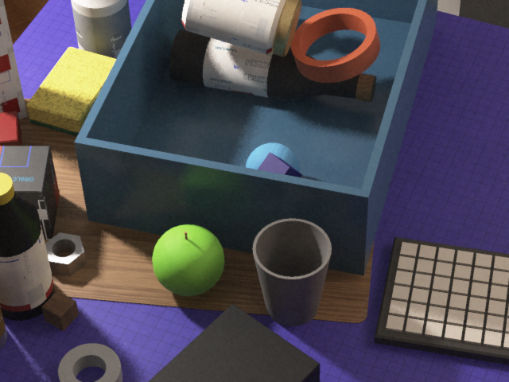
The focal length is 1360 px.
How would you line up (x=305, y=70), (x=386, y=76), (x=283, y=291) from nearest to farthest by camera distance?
1. (x=283, y=291)
2. (x=305, y=70)
3. (x=386, y=76)

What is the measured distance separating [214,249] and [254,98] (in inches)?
10.85

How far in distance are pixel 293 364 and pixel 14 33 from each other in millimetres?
1661

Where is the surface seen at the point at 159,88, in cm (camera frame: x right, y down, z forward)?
(-11.0, -11.8, 157.7)

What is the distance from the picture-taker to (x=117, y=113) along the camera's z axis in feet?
4.75

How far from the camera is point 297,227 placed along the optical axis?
4.357 feet

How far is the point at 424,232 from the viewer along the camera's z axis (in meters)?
1.43

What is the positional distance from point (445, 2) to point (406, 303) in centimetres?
158.5

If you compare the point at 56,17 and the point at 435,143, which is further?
the point at 56,17

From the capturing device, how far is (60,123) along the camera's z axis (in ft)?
5.01

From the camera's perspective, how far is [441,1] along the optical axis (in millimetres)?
2831

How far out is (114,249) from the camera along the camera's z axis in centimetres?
142.1

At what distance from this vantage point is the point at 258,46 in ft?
4.79

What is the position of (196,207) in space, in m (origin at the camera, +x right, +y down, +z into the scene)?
(-0.059, 0.017, 1.382)

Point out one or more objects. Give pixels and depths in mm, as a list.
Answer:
- cube (60,310): 1340 mm
- bottle (254,72): 1523 mm

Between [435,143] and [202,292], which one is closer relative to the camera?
[202,292]

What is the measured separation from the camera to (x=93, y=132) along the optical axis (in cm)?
138.3
